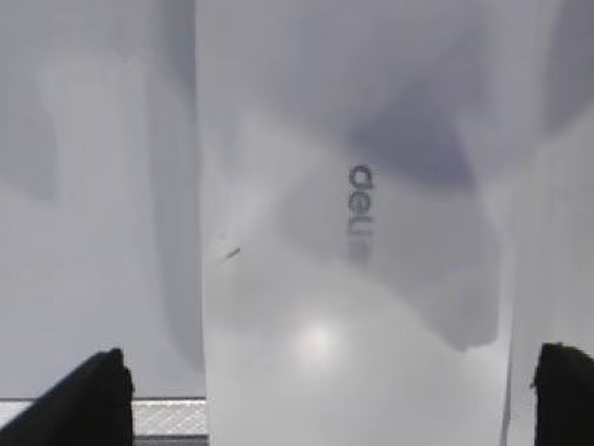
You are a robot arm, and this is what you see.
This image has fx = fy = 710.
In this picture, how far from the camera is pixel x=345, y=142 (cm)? Relative to the camera, pixel x=345, y=142 sits at a depth of 13.5 centimetres.
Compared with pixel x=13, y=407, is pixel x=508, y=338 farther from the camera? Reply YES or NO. NO
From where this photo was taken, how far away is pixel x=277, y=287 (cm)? The range from the camera to pixel x=277, y=287 is 14.2 centimetres.
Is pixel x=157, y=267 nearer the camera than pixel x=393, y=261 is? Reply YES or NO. NO
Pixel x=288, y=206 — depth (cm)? Pixel x=288, y=206 lies at roughly 13.9 centimetres from the camera.
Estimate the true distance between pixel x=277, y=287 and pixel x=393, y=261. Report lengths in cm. Taking depth into account, pixel x=277, y=287 and pixel x=393, y=261 are 2.4 centimetres apart.
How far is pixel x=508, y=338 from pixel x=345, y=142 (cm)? As the crow flies, pixel x=508, y=338 to pixel x=345, y=142 is 5.2 centimetres.
